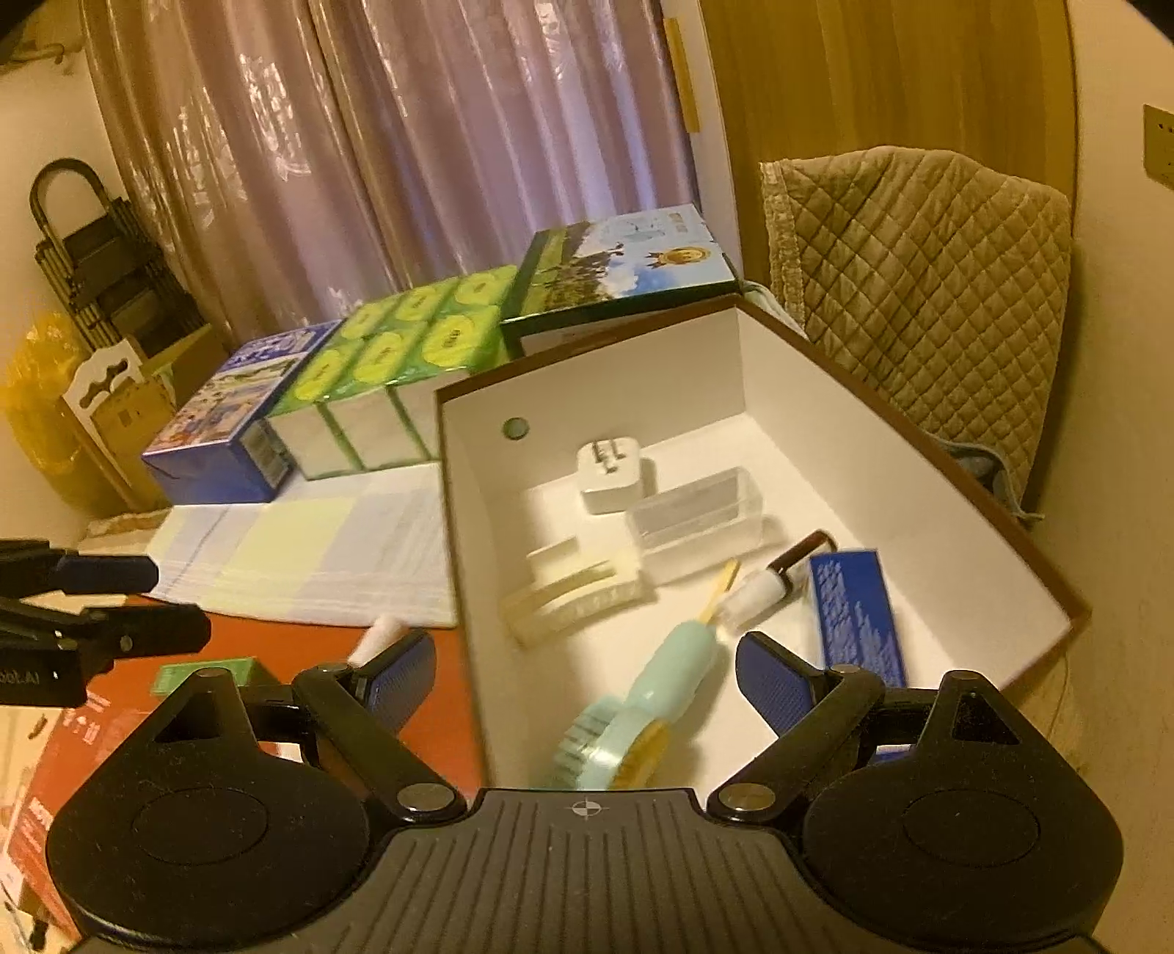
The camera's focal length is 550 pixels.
> Not the length, the width: how wide is the white plug at [609, 475]? Answer in inches. Number only.
1.9
> What's the depth to the blue carton at [853, 614]? Answer in inches. Number only.
9.3
